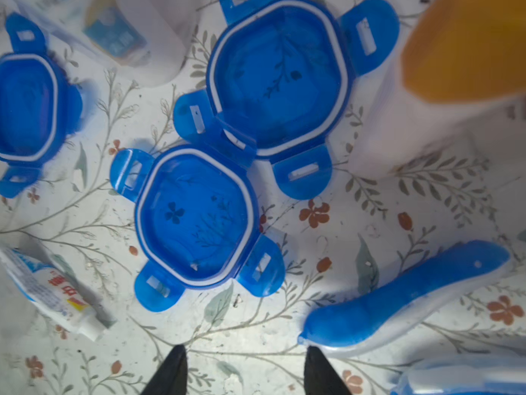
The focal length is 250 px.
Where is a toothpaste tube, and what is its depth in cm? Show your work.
Location: (42, 284)
Edge pixels: (5, 247), (97, 338)
Size in pixels = sqrt((97 - 5)**2 + (338 - 247)**2) = 129 px
Physical size ~ 9.6 cm
Depth = focal length * physical size / size in pixels = 250 * 9.6 / 129 = 18.6 cm
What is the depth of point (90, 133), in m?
0.19
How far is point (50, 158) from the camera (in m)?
0.20
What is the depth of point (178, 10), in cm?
14.8
